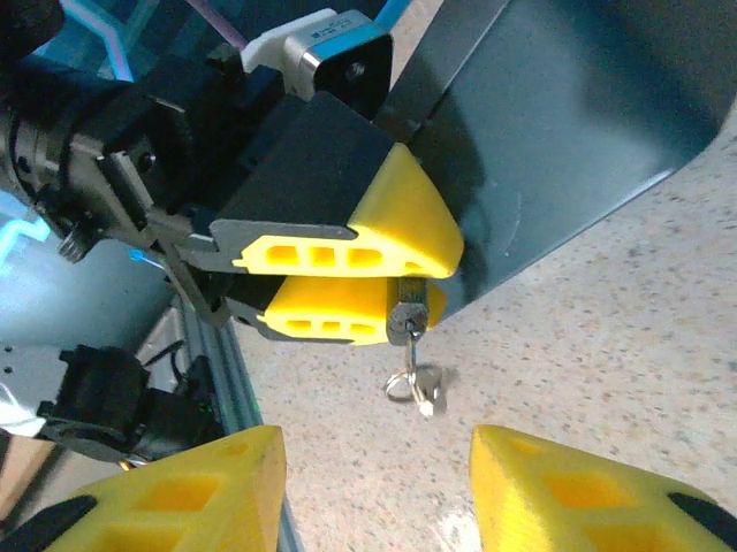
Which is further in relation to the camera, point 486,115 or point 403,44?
point 403,44

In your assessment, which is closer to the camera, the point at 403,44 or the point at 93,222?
the point at 93,222

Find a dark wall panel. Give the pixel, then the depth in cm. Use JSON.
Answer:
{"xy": [576, 138], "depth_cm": 11.6}

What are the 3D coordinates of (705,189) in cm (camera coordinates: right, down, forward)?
(16.8, -4.6, 22.4)

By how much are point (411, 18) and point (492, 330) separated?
1.470 feet

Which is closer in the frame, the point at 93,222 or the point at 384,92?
the point at 93,222

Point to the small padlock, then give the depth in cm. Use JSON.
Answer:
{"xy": [408, 313], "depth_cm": 13.8}

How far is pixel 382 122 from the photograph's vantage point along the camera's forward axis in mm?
159

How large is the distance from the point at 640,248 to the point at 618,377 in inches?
2.74

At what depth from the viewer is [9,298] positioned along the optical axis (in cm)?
63.4

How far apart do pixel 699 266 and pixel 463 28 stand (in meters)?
0.17

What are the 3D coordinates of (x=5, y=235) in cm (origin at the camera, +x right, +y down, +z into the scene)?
(-48.8, -6.1, 59.6)

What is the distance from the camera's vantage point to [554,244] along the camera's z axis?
0.13 metres

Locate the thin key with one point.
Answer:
[411, 349]

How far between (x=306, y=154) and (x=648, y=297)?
0.613 ft

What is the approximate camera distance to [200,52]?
0.60 metres

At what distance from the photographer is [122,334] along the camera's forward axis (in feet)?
2.39

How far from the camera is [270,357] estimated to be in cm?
44.7

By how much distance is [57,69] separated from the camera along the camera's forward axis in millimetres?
156

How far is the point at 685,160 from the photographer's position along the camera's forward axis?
10.8 cm
